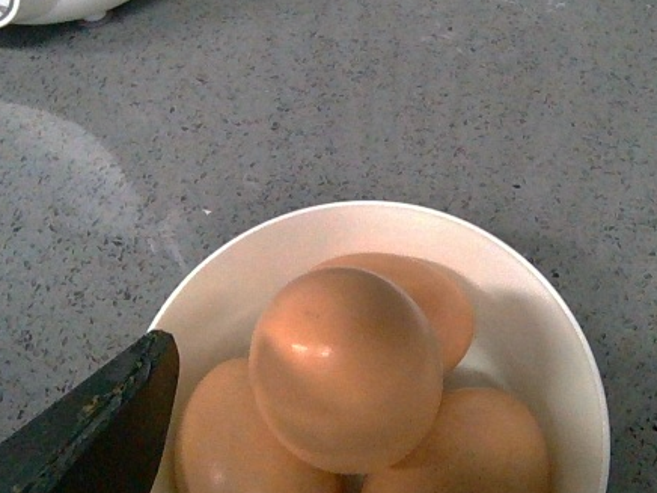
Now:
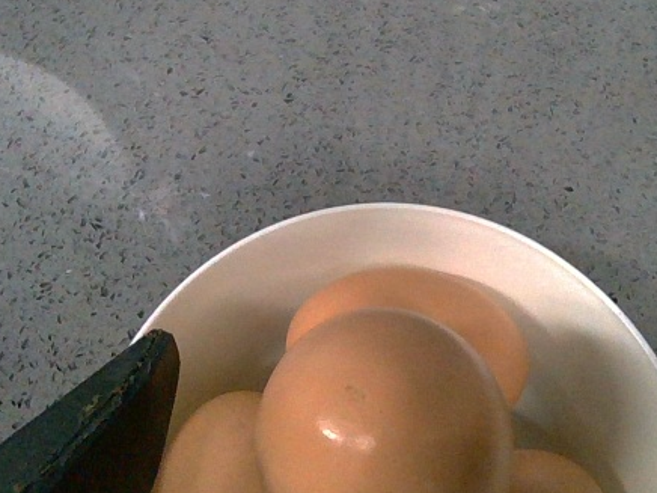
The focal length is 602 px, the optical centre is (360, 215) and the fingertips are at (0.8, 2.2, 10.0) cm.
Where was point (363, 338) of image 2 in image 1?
[323, 285]
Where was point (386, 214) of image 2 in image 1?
[357, 210]
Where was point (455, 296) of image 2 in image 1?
[412, 271]
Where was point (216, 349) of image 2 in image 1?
[219, 328]
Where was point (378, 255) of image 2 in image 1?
[352, 246]
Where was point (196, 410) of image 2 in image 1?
[205, 375]
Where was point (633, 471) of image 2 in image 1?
[558, 400]
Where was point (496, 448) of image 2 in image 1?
[425, 361]
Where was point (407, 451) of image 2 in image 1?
[354, 354]
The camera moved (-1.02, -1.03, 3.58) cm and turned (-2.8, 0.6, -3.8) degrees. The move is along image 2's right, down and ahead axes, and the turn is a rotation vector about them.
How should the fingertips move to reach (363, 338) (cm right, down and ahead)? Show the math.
Same point in image 1: (323, 285)
Lens distortion: small
With the camera's turn undone = (323, 285) rotated by (2.8, -0.6, 3.8) degrees = (313, 253)
Disparity in y = 253 - 338 = -85 px
Pixels from centre = 253 - 215 = 38 px
Depth = (focal length * move down - pixels from centre * move ahead) / disparity = (602 * (-1.03) - 38 * 3.58) / (-85) = (-620.06 - 136.04) / (-85) = -756.1 / (-85) = 8.9 cm
Right of the camera = (x - centre x) * depth / focal length = (363 - 360) * 8.9 / 602 = 0.0 cm
Down from the camera = (y - centre y) * depth / focal length = (338 - 215) * 8.9 / 602 = 1.8 cm
From the fingertips = (right, down, depth) - fingertips = (0.0, 1.8, 8.9) - (0.8, 2.2, 10.0) = (-0.8, -0.4, -1.1) cm
Between the fingers? yes
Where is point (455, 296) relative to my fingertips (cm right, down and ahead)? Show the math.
Same point in image 1: (412, 271)
Lens distortion: small
With the camera's turn undone = (412, 271) rotated by (2.8, -0.6, 3.8) degrees = (403, 245)
Disparity in x = 403 - 455 = -52 px
Pixels from centre = 403 - 360 = 43 px
Depth = (focal length * move right - pixels from centre * move ahead) / disparity = (602 * (-1.02) - 43 * 3.58) / (-52) = (-614.04 - 153.94) / (-52) = -767.98 / (-52) = 14.8 cm
Right of the camera = (x - centre x) * depth / focal length = (455 - 360) * 14.8 / 602 = 2.3 cm
Down from the camera = (y - centre y) * depth / focal length = (296 - 215) * 14.8 / 602 = 2.0 cm
From the fingertips = (right, down, depth) - fingertips = (2.3, 2.0, 14.8) - (0.8, 2.2, 10.0) = (1.5, -0.2, 4.8) cm
Between the fingers? no
